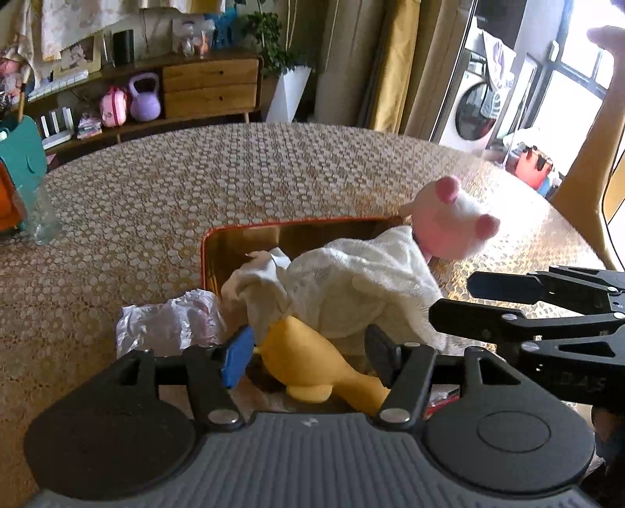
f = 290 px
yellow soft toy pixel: (309, 364)
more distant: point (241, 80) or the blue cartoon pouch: Not in this picture.
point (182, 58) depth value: 111.3 centimeters.
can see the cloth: Yes.
